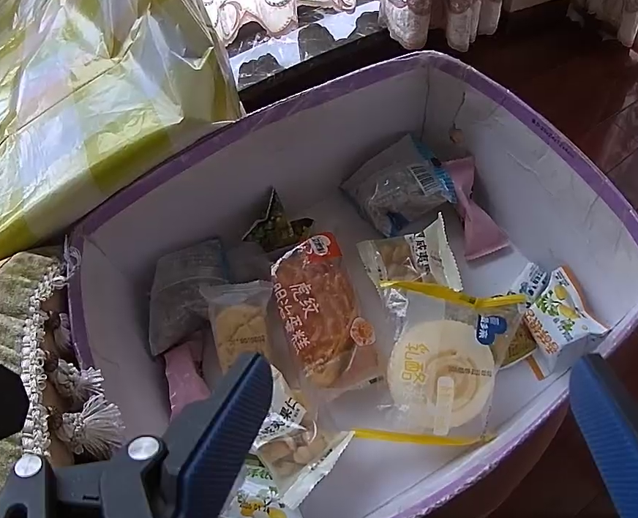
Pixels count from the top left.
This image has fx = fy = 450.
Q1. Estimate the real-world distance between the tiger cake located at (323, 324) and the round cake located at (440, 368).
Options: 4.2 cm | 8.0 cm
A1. 8.0 cm

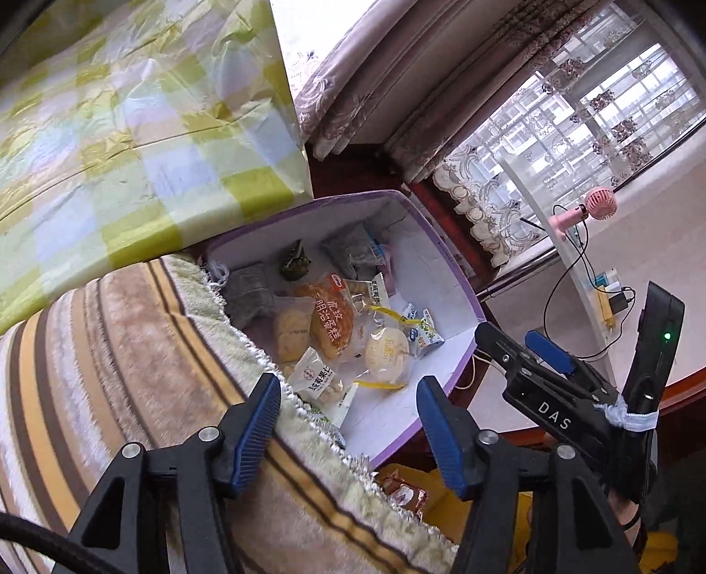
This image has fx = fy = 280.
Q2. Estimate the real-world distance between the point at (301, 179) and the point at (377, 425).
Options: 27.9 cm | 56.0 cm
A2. 27.9 cm

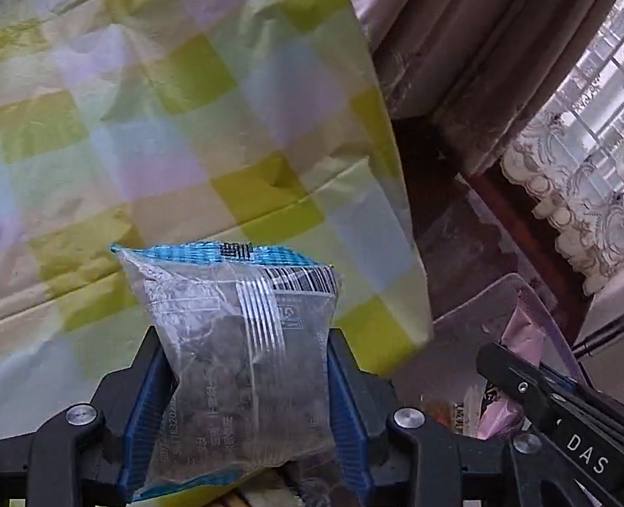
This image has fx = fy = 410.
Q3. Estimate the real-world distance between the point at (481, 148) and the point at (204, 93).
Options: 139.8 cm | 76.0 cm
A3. 139.8 cm

